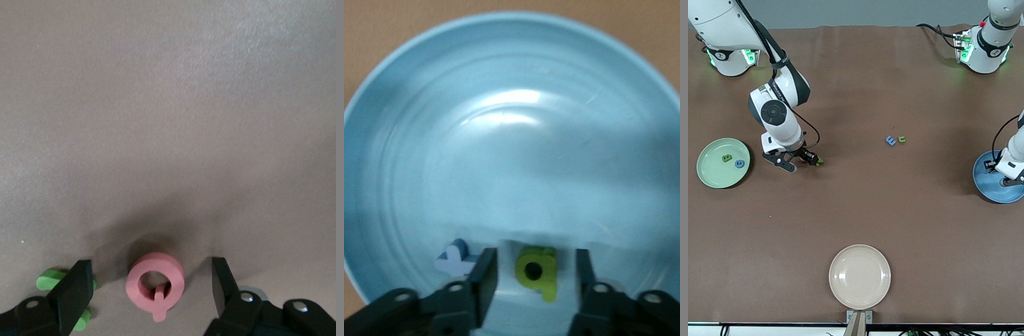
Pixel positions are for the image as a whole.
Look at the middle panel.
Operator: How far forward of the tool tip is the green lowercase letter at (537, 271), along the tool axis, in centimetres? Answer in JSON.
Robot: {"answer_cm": 0.6}
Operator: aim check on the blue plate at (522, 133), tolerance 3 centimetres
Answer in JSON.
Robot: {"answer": false}
